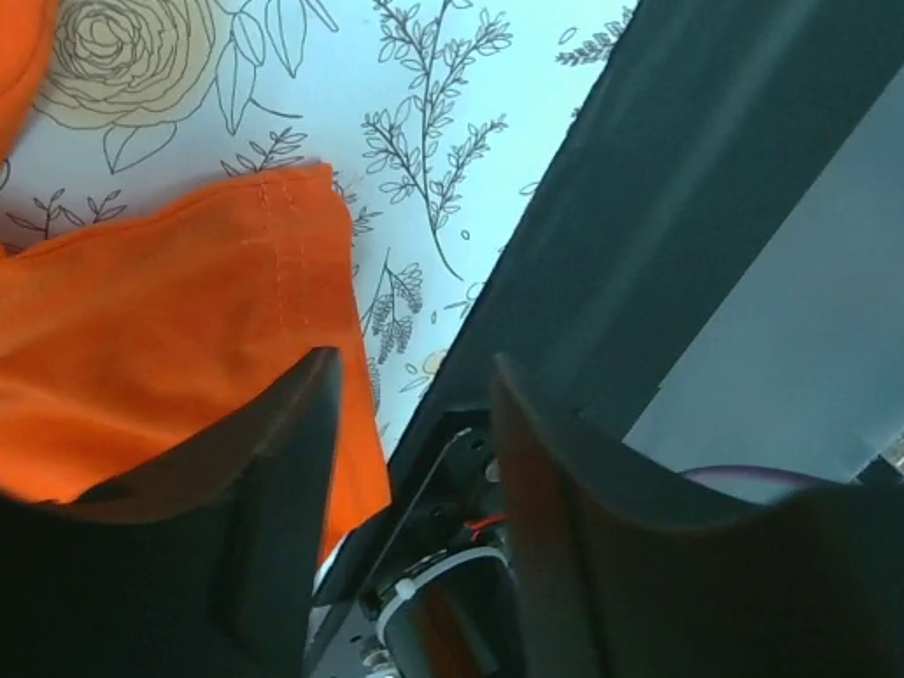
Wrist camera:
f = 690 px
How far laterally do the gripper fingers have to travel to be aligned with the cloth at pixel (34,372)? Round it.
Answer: Probably 3 inches left.
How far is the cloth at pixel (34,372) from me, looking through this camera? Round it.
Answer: It's 6 inches away.
